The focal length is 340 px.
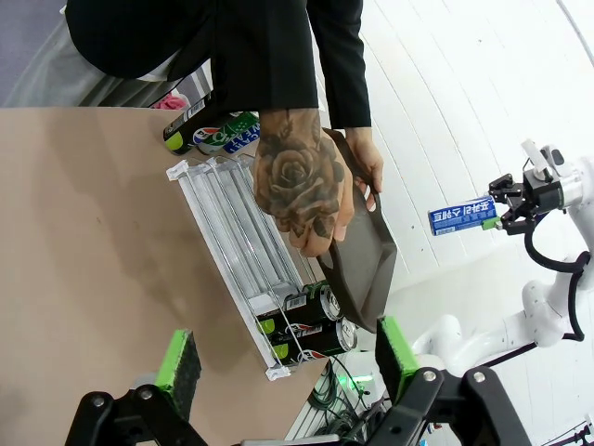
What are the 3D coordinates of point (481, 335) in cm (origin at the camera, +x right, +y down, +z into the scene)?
(53.3, 31.4, 83.3)

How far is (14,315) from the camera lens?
231 mm

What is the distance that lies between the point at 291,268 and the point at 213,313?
25.7cm

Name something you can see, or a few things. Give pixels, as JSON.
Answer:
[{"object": "tray", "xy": [367, 273]}]

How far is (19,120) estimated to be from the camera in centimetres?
28.9

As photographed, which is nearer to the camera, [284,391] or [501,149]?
[284,391]

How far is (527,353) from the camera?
1.810m

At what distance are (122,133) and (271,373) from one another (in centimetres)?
44.4

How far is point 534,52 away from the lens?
1474 millimetres

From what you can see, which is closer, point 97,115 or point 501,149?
point 97,115

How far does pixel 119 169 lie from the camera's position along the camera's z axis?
413 millimetres

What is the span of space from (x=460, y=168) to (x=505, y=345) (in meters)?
1.307

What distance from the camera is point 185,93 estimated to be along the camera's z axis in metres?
2.059

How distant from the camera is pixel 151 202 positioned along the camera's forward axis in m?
0.448

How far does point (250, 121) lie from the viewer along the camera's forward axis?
0.541 m

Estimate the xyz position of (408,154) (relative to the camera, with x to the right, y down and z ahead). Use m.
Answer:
(0.683, -0.435, 1.932)

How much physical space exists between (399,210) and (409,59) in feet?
3.104

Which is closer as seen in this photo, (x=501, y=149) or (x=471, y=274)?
(x=501, y=149)
